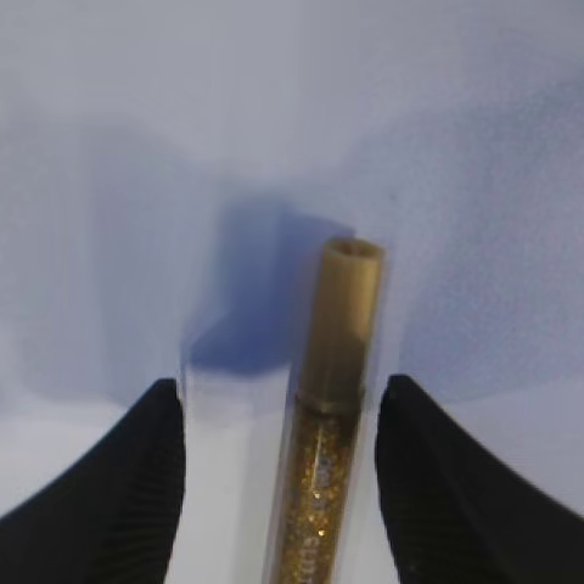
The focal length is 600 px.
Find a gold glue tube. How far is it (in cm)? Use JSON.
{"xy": [329, 394], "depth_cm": 11.7}
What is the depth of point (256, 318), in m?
0.123
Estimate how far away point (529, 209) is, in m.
0.118
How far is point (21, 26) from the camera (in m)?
0.101
